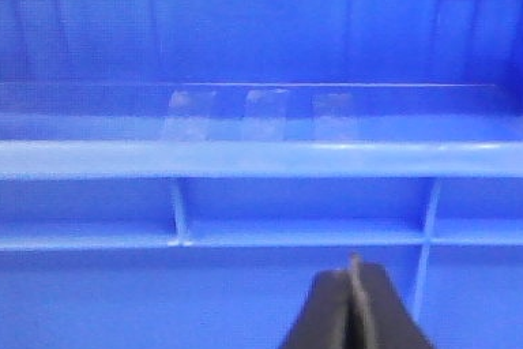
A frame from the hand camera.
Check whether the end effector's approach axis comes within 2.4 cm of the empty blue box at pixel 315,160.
yes
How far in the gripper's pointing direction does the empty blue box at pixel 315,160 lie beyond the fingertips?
2.3 in
